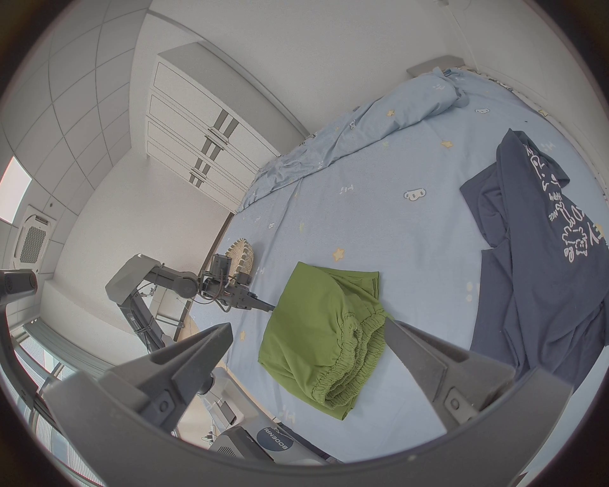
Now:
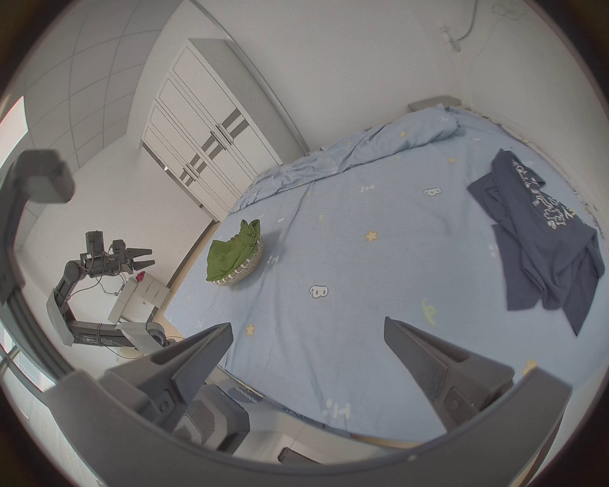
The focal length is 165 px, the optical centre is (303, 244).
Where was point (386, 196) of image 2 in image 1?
[363, 200]
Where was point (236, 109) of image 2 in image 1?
[223, 110]
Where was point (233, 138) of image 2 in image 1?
[228, 137]
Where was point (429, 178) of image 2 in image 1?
[415, 174]
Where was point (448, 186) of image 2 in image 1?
[436, 185]
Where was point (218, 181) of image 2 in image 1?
[224, 180]
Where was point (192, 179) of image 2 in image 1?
[201, 181]
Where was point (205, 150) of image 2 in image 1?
[205, 153]
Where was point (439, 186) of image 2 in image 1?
[424, 185]
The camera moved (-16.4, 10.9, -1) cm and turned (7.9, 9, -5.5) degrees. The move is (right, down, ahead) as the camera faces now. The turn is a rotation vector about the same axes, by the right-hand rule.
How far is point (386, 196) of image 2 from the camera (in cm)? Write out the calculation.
In image 1: (363, 200)
Lens distortion: too large to triangulate
Depth by eye: about 48.9 cm
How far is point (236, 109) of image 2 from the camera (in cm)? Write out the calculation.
In image 1: (223, 110)
Lens distortion: too large to triangulate
Depth by eye: about 110.2 cm
